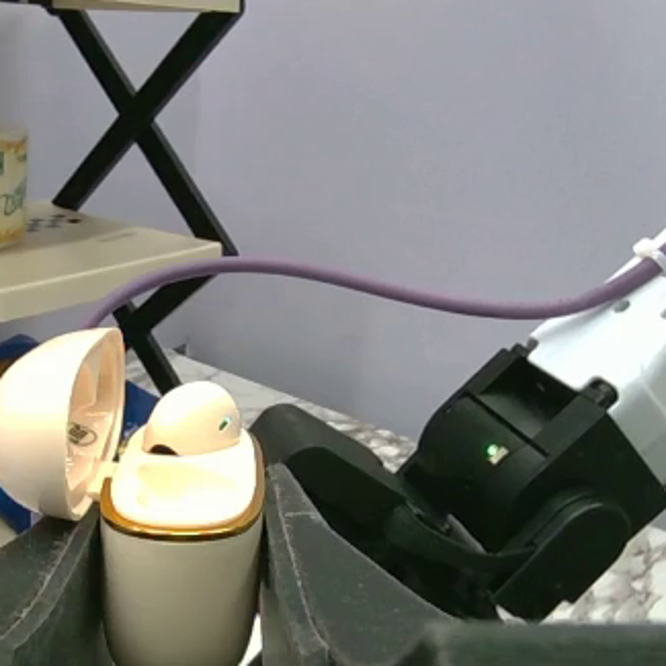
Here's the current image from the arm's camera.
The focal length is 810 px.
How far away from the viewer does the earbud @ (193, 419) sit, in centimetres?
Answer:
roughly 12.8 centimetres
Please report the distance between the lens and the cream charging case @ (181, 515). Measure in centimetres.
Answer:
roughly 10.4 centimetres
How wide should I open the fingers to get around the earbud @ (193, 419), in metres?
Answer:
roughly 0.015 metres
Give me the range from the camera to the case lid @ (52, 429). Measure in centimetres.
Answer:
roughly 10.5 centimetres
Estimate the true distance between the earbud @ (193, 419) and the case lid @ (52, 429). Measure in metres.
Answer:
roughly 0.029 metres
